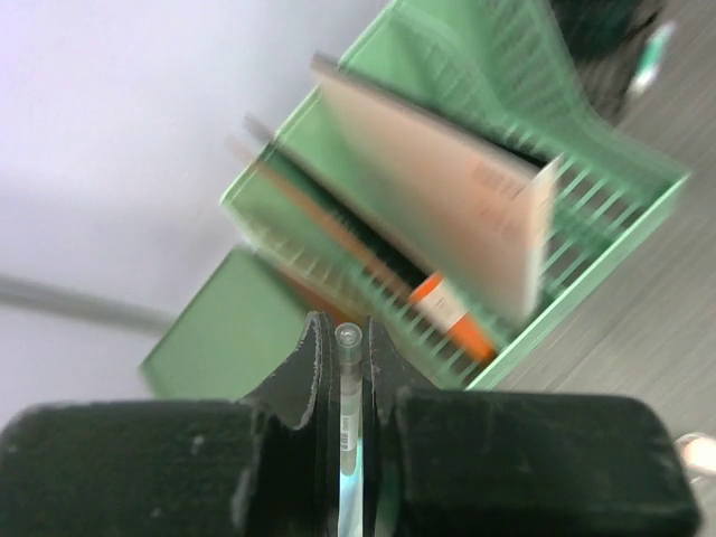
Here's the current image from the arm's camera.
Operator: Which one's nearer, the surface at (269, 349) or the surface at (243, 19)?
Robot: surface at (269, 349)
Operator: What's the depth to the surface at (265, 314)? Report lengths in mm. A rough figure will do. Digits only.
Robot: 431
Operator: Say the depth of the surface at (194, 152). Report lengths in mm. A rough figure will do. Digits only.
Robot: 609
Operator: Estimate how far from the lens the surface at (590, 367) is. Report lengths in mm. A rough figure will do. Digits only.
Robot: 487
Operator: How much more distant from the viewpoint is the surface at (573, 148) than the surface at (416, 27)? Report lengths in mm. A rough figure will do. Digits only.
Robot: 105
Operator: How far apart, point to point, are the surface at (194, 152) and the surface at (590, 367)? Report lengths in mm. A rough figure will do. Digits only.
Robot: 572
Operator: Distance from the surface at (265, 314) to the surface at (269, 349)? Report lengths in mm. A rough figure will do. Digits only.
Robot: 35
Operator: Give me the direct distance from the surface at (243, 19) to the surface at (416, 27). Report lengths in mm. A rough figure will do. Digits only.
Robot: 234
